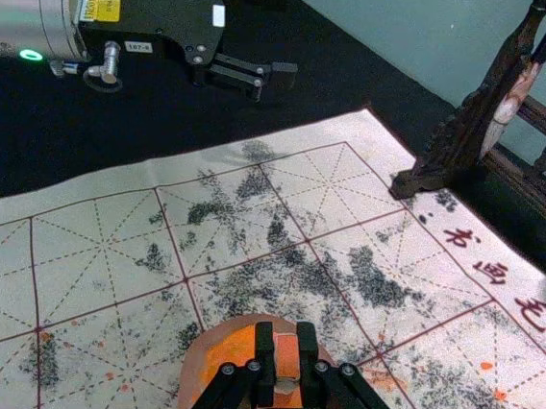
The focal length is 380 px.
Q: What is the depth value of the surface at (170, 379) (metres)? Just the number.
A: 0.22
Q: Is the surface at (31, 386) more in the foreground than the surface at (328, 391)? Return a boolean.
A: false
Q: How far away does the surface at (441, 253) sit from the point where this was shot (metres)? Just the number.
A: 0.30
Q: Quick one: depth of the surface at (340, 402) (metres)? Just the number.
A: 0.12
